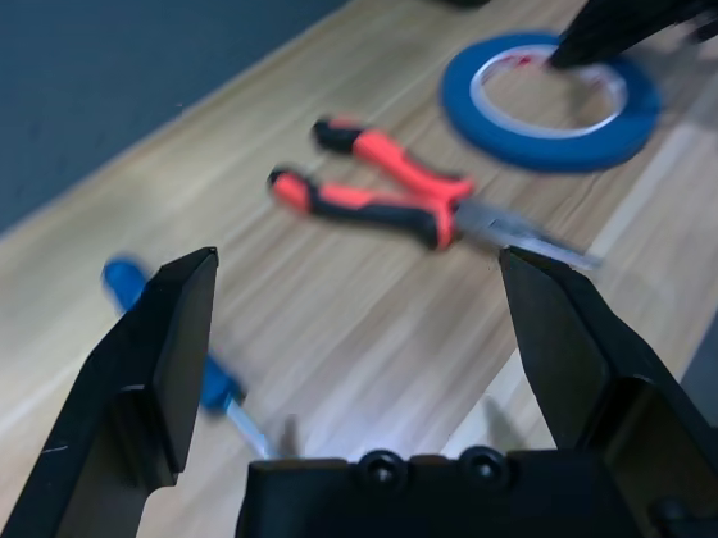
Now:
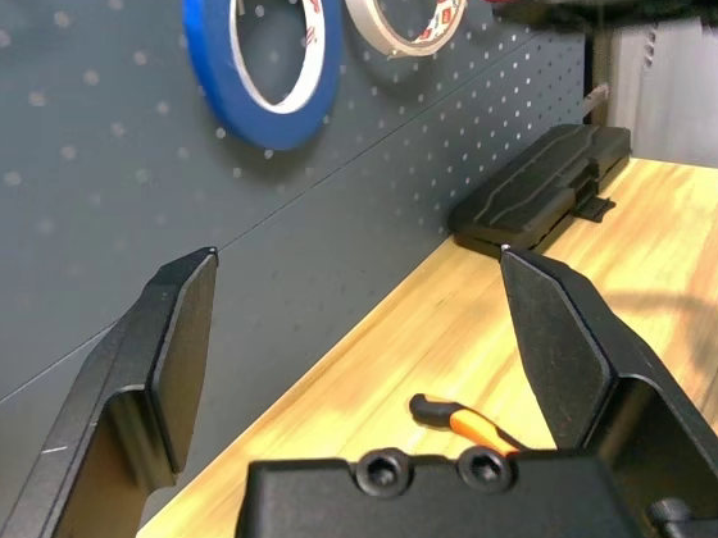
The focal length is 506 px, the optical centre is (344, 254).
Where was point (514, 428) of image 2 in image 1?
[424, 160]
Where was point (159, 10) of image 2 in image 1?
out of view
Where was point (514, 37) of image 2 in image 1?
out of view
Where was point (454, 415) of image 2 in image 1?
[361, 142]
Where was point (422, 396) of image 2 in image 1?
[329, 124]
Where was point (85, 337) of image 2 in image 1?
out of view
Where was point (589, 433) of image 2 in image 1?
on the gripper
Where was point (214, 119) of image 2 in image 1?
out of view
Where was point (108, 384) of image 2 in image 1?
on the gripper
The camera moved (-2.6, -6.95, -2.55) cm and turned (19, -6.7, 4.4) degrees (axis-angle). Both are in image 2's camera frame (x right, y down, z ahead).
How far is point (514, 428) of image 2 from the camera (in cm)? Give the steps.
In image 1: (424, 160)
Lens distortion: small
With the camera's turn undone = (424, 160) rotated by (-19, 6.7, -4.4) degrees = (485, 321)
Parallax in y = 321 - 428 = -107 px
Pixels from centre = 321 - 254 = 67 px
Depth = (focal length * move down - pixels from centre * move ahead) / parallax = (506 * (-6.95) - 67 * (-2.55)) / (-107) = (-3516.7 - (-170.85)) / (-107) = -3345.85 / (-107) = 31.3 cm
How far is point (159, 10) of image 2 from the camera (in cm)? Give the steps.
In image 1: out of view, so can't triangulate
Depth: about 23.5 cm
